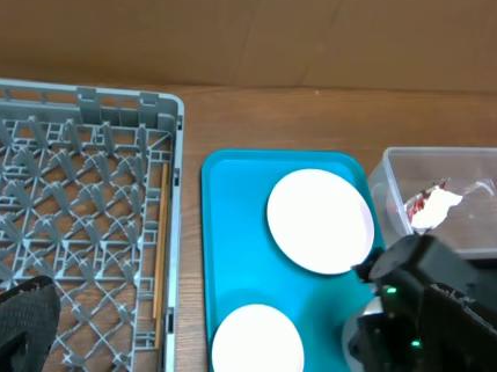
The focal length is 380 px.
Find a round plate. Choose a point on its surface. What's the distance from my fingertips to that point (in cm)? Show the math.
Where the fingertips would meet: pixel (236, 297), depth ~ 9.5 cm
Round plate: pixel (320, 216), depth ~ 64.2 cm
Forward = object depth - fingertip depth = 64.2 - 9.5 = 54.7 cm
Right of the fingertips ~ 13.7 cm
Down from the fingertips ~ 5.5 cm
Total distance = sqrt(forward**2 + right**2 + down**2) = sqrt(54.7**2 + 13.7**2 + 5.5**2) = 56.7 cm
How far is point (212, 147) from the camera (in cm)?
68.3
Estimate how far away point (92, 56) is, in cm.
65.4
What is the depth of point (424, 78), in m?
0.83
